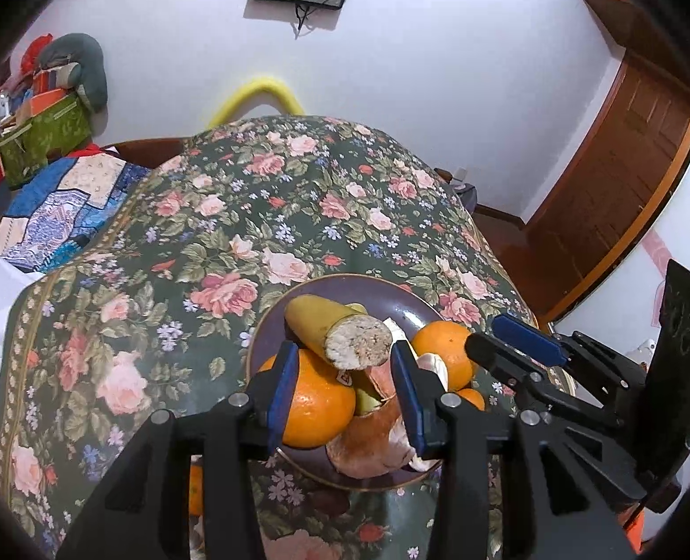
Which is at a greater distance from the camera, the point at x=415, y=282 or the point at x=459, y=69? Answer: point at x=459, y=69
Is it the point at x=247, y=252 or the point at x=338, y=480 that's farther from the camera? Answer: point at x=247, y=252
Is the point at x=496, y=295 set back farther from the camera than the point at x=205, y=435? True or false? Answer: True.
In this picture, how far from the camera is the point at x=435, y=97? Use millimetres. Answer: 1162
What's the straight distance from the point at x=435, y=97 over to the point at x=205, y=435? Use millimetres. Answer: 1590
